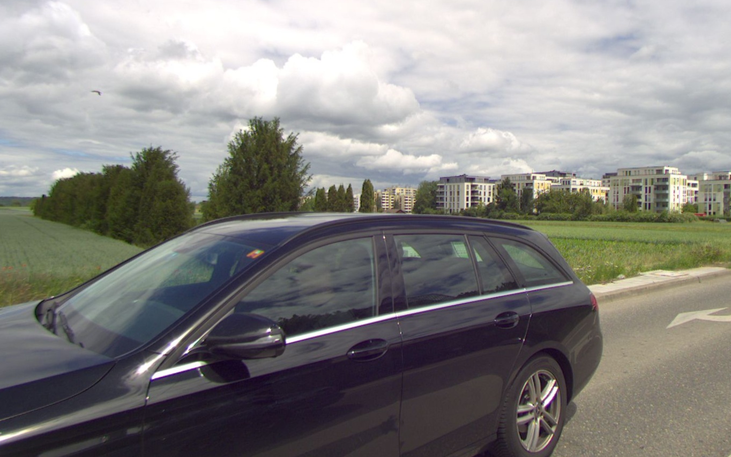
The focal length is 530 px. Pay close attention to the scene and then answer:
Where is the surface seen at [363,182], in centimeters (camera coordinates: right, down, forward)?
(-19, -239, 2836)

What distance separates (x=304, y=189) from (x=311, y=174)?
0.58 meters

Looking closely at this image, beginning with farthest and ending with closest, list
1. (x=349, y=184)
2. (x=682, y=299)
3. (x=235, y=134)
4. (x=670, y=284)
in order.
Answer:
(x=349, y=184)
(x=235, y=134)
(x=670, y=284)
(x=682, y=299)

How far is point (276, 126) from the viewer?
57.0 ft

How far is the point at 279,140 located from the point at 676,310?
508 inches

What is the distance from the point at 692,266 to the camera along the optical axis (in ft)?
41.8

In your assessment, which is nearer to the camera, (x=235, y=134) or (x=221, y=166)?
(x=235, y=134)

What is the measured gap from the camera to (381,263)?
14.1ft

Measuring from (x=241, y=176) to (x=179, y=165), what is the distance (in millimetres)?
16622

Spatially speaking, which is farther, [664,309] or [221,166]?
[221,166]

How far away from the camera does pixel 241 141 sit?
17389 mm

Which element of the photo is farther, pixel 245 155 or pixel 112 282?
pixel 245 155

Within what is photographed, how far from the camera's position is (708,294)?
9.19 meters

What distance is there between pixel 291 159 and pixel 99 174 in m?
29.2

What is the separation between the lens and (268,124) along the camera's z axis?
60.0 ft

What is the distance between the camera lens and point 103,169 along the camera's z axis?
4179cm

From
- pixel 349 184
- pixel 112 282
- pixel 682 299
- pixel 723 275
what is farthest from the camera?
pixel 349 184

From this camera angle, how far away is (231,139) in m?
17.4

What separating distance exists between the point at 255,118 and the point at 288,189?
8.12 feet

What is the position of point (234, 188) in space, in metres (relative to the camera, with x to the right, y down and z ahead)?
(-4.32, -1.28, 17.57)

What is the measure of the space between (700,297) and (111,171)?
138 ft

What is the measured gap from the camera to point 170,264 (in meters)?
3.23

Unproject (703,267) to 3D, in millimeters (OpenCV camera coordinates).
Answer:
(8238, 910, 12700)
